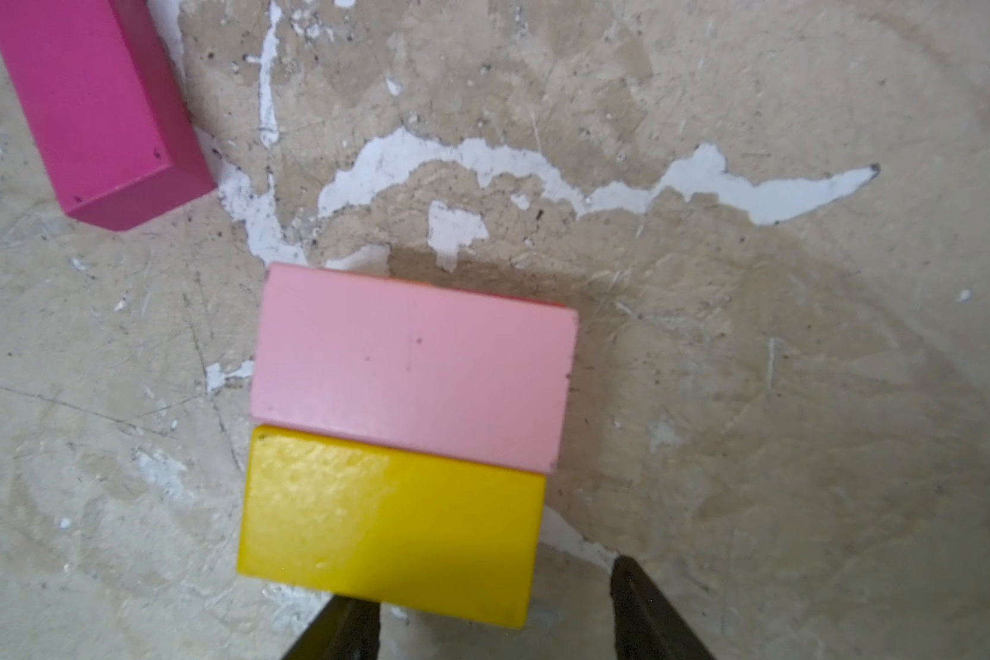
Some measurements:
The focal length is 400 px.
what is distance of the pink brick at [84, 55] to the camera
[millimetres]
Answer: approx. 91 millimetres
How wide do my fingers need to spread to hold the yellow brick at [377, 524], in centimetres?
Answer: approx. 2.8 centimetres
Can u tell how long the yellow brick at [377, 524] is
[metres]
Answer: approx. 0.056 metres
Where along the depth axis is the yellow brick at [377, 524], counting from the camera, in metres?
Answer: approx. 0.077 metres
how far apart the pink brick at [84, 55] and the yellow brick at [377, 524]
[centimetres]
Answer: approx. 11.8 centimetres
